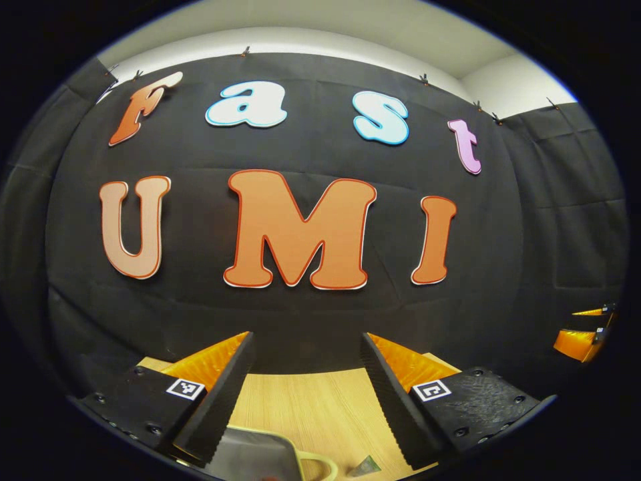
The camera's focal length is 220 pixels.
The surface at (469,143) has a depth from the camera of 61.6 centimeters.
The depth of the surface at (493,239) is 70.3 centimeters.
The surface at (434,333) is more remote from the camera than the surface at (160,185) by 24.4 centimeters.
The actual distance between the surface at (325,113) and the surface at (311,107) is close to 4.6 centimeters.
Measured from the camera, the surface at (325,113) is 50.9 centimeters away.
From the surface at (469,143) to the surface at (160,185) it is 107.7 centimeters.
